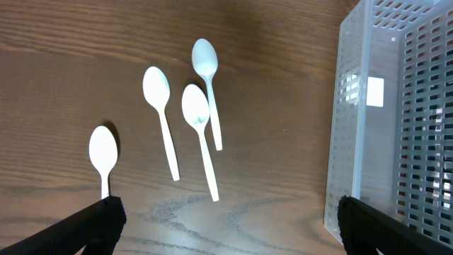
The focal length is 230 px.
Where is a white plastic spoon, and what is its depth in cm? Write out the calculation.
Position in the image: (205, 63)
Opposite edges: (200, 39), (222, 147)
Apparent size = √((222 − 200)² + (147 − 39)²) = 110 px
Real size ≈ 16.5 cm
Distance = focal length × real size ÷ apparent size = 230 × 16.5 ÷ 110 = 34.5 cm
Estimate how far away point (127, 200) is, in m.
0.321
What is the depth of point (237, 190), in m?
0.332
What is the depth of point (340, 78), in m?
0.338
